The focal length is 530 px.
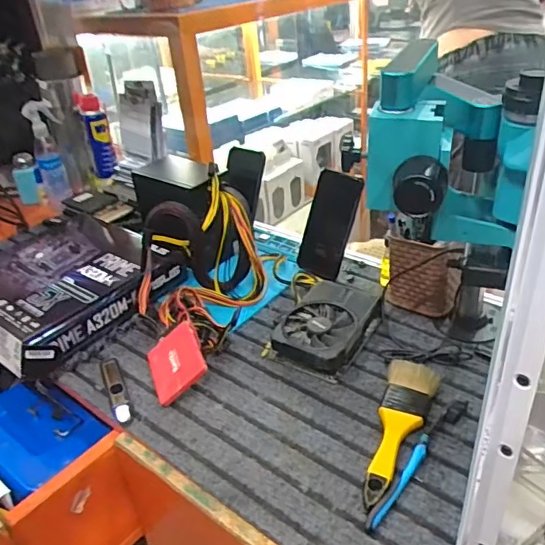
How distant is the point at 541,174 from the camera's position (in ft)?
0.785

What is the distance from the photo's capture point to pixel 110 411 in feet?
2.067

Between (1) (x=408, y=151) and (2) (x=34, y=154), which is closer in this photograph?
(1) (x=408, y=151)

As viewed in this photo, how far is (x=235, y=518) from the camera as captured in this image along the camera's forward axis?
0.503m

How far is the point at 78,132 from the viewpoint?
1160 millimetres

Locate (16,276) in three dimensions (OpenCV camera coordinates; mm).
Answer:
(-394, 7, 812)

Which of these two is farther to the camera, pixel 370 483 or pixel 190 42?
pixel 190 42

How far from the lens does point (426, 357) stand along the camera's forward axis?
64.1 cm

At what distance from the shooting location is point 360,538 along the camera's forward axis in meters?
0.472

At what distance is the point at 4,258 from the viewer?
0.925m

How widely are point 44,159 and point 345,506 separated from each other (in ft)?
3.040

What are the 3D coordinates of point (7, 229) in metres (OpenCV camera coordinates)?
(-0.586, -0.094, 1.169)

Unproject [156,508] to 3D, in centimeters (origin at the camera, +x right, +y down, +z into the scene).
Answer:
(-15.5, 31.5, 70.8)

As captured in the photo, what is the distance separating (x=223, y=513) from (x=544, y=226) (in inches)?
15.86

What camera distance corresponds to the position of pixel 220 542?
79.8 centimetres

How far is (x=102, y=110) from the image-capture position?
1107mm

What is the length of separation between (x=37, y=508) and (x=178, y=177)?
0.653 meters

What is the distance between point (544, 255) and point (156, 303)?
0.637 m

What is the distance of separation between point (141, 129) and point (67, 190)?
8.94 inches

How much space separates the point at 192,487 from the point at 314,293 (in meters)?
0.313

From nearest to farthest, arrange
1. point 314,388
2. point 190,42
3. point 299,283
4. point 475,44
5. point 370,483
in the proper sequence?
point 370,483 < point 314,388 < point 299,283 < point 190,42 < point 475,44

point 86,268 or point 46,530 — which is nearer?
point 46,530

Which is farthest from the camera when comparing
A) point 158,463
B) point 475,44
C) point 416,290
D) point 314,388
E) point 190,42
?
point 475,44
